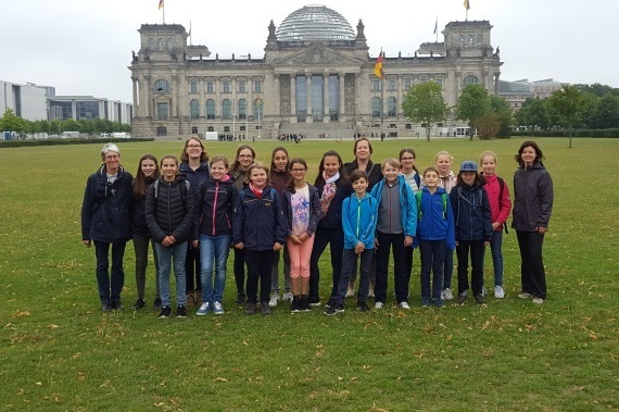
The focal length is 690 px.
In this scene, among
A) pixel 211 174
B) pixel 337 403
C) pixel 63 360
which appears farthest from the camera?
pixel 211 174

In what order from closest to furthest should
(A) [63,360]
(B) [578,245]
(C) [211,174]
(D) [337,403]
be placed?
(D) [337,403]
(A) [63,360]
(C) [211,174]
(B) [578,245]

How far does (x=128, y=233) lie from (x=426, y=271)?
4520 mm

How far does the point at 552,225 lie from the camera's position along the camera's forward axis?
1743 cm

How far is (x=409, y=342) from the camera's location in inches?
344

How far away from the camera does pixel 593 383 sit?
7.31 m

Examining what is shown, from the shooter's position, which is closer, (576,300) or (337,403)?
(337,403)

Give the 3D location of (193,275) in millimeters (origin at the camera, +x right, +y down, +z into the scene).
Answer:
(-1884, 1132, 11428)

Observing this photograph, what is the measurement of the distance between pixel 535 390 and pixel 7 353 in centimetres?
624

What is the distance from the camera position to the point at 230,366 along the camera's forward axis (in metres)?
8.01

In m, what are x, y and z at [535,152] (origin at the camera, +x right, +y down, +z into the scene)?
(3.51, -0.82, 10.51)

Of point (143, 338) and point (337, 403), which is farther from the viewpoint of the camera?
point (143, 338)

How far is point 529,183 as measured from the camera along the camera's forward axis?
10.5 metres

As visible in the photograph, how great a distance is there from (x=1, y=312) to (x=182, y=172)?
341cm

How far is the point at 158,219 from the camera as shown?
10.1 meters

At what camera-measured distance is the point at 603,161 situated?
41366 millimetres

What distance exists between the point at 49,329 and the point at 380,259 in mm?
4803

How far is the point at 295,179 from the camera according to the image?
399 inches

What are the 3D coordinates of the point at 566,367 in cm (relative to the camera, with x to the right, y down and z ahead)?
(291, 183, 776)

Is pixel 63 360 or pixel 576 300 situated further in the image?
pixel 576 300

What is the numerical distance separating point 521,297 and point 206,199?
512 cm

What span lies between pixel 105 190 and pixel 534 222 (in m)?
6.47

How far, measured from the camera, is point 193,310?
10.5 metres
